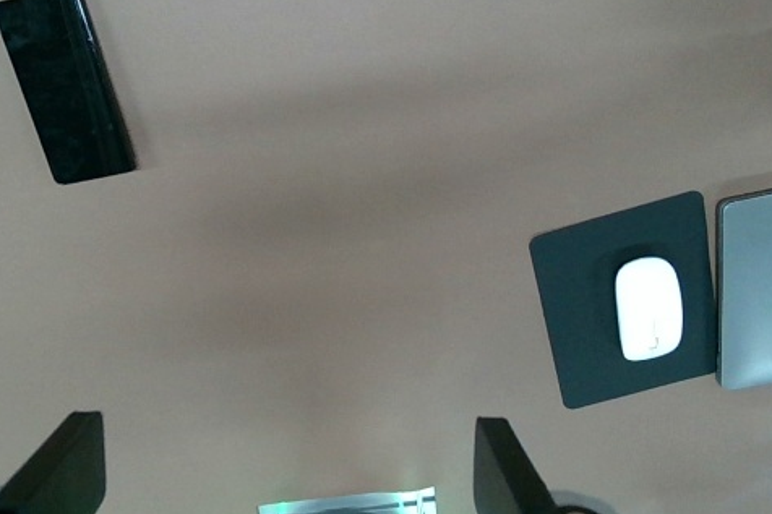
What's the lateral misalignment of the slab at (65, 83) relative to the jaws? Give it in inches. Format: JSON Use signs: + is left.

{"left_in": 8.2}

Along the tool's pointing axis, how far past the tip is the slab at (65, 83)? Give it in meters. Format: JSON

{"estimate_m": 0.363}

